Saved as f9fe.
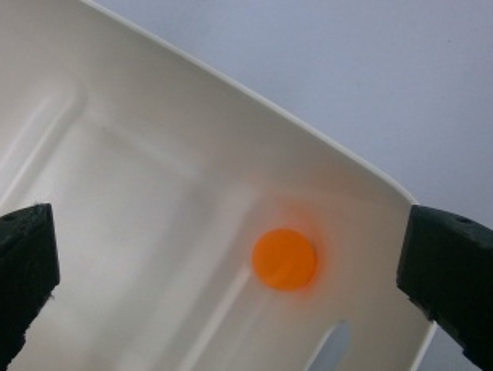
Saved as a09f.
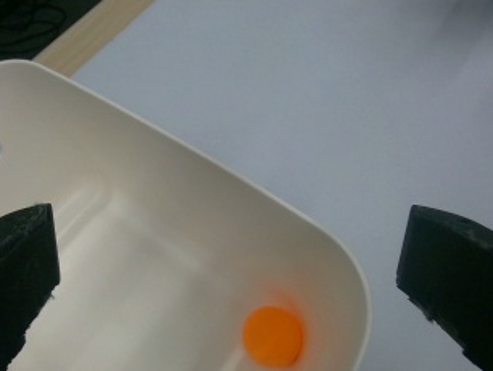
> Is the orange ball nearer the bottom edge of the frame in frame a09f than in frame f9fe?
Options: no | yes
yes
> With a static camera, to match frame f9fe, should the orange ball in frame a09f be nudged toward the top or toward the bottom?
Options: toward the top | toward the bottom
toward the top
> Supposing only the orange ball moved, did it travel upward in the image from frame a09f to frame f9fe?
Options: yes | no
yes
